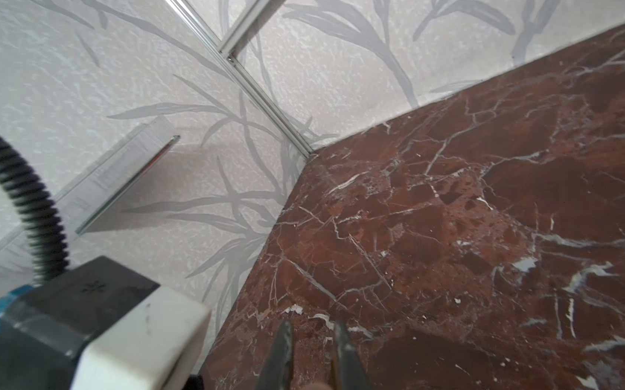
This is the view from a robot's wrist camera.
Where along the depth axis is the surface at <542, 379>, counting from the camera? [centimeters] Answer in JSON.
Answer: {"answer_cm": 22}
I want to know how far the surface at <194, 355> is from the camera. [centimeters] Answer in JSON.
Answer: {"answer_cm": 9}
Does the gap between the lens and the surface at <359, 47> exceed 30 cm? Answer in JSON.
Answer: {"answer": true}
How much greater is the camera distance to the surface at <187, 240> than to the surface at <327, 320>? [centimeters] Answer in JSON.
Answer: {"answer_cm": 22}
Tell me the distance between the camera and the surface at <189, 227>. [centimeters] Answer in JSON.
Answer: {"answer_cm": 62}
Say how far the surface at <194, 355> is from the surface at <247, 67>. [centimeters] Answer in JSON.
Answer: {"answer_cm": 79}
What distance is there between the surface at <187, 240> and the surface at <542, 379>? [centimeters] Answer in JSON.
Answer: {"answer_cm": 64}
